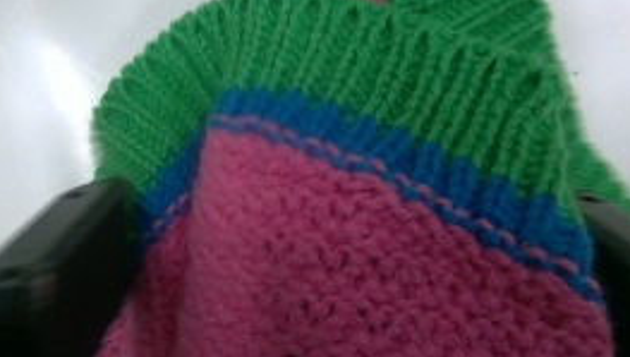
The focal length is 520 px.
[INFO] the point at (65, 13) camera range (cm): 10.9
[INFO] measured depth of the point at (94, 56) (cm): 11.0
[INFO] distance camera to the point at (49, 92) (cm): 10.9
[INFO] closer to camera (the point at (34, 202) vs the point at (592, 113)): point at (34, 202)
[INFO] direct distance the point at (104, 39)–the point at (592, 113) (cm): 11.5
